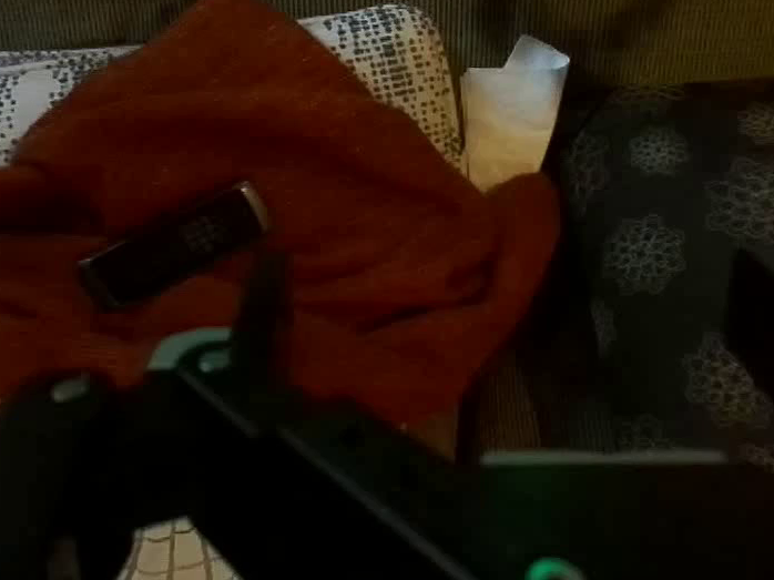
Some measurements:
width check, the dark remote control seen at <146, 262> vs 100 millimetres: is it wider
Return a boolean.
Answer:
False
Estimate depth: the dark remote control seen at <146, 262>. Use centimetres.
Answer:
Roughly 65.9 centimetres from the viewpoint.
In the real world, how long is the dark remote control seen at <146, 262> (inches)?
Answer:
Around 6.1 inches, longest side.
